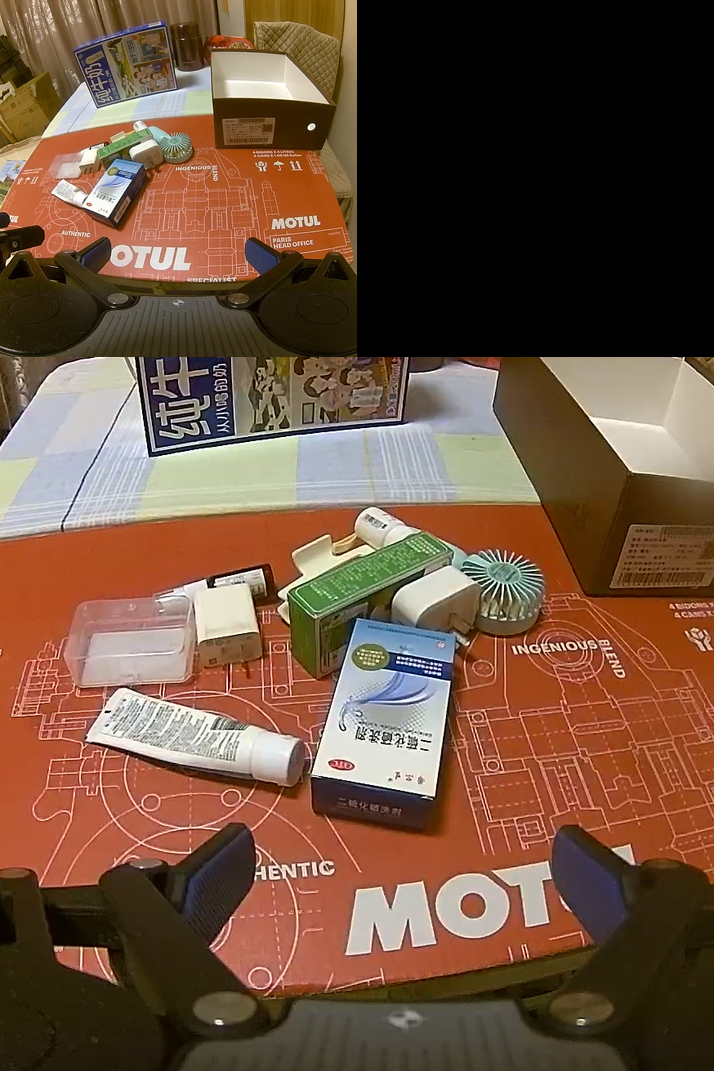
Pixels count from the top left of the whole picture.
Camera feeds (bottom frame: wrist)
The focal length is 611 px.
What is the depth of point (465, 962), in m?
0.282
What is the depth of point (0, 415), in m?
1.413
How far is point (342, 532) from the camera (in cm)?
49.7
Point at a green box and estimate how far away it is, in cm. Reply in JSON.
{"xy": [369, 588], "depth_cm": 37.2}
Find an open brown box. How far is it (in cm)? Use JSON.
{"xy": [668, 462], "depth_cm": 64.5}
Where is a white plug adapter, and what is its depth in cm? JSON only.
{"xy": [434, 597], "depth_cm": 38.1}
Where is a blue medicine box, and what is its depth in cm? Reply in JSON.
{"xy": [385, 727], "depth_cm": 32.3}
